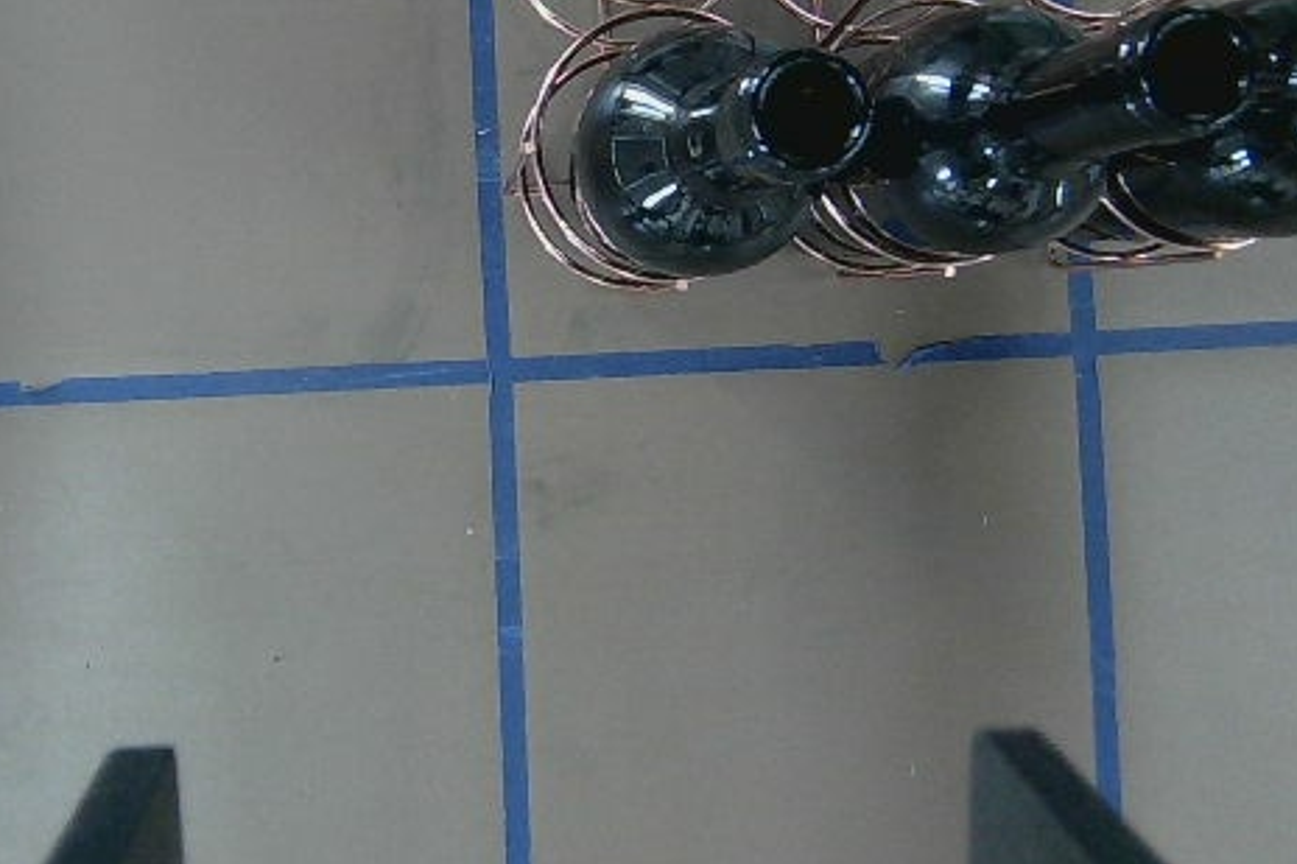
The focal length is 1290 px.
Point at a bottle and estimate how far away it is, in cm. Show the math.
Position in the image: (1002, 107)
Edge pixels: (1051, 18), (1051, 236)
Size in the image = 236 − 18 = 218 px
Physical size ≈ 6.0 cm
Distance from the camera = focal length × physical size ÷ size in the image = 1290 × 6.0 ÷ 218 = 35.5 cm
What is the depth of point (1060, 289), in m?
0.52
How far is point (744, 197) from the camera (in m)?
0.34
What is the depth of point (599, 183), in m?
0.36
